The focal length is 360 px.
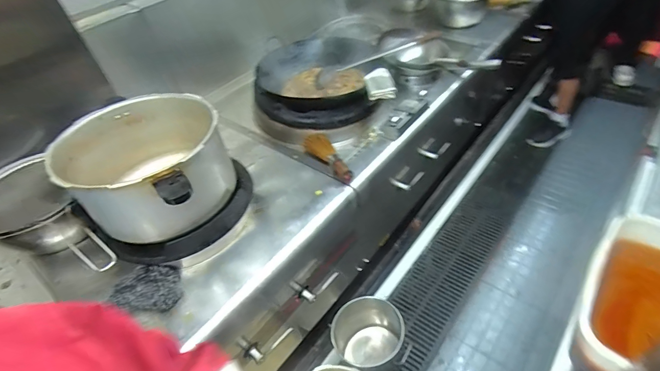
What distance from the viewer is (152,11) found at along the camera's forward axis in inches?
47.52

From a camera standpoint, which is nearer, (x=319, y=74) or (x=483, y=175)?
(x=319, y=74)

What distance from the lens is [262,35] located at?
1.490 meters

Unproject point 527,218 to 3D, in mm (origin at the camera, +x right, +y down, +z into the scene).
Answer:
(1032, 170, 1793)

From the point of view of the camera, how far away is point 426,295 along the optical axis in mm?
1626

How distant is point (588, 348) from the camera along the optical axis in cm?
52.3

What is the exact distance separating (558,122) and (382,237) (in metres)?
1.731

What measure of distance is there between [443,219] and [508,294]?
485mm

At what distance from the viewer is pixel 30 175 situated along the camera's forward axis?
1.082 m

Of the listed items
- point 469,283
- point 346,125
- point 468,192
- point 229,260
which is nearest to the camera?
point 229,260

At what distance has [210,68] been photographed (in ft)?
4.800

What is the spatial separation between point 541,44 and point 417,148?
1571 mm

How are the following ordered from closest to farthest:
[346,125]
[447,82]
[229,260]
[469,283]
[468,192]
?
[229,260], [346,125], [447,82], [469,283], [468,192]

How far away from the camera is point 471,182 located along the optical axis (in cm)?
211.0

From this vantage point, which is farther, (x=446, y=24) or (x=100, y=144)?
(x=446, y=24)

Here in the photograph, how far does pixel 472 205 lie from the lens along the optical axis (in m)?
1.942

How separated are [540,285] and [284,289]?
1218 mm

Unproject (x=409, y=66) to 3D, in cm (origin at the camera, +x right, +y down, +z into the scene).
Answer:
(32.3, -47.9, 144.6)

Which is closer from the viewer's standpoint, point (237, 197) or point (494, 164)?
point (237, 197)

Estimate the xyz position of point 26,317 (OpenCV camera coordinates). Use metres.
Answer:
(-0.205, 0.090, 0.268)

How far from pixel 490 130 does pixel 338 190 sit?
152.3 centimetres

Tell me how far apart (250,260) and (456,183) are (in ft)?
5.128

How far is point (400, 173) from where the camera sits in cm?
130.0
